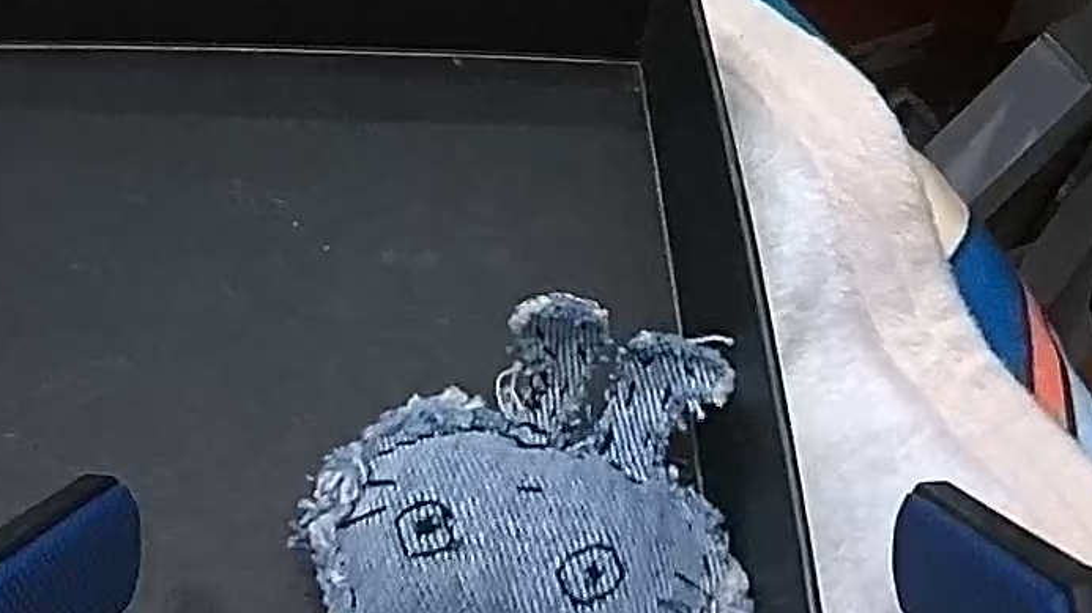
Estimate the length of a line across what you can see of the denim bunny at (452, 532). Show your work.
Actual size ~ 6.3 cm
Endpoints: (295, 546), (717, 509)
Size in the image = sqrt((717 - 295)**2 + (546 - 509)**2) = 424 px
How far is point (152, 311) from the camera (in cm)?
19.8
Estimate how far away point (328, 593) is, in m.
0.161
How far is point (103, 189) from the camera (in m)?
0.212
